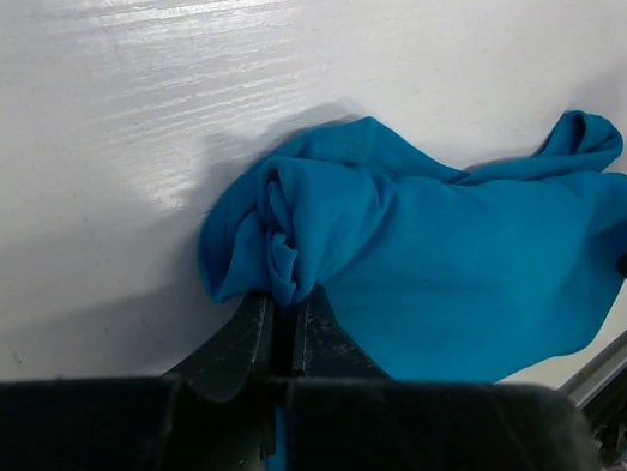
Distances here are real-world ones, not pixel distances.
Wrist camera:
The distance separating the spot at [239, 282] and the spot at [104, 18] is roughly 7.4 cm.
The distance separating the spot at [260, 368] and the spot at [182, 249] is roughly 6.6 cm.
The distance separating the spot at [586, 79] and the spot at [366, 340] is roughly 18.9 cm.
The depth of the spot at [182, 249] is 13.8 cm.
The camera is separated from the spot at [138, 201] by 12.7 cm.
